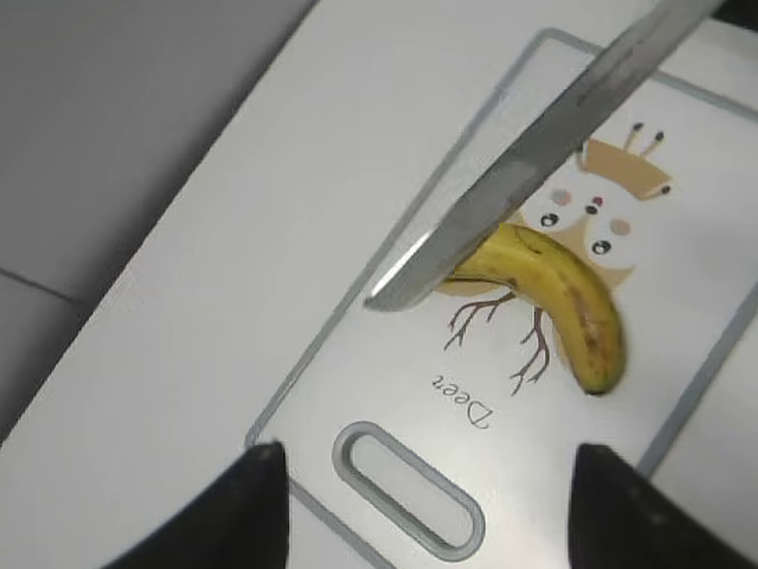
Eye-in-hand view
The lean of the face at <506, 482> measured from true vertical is 89°.
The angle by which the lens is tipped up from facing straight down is 26°.
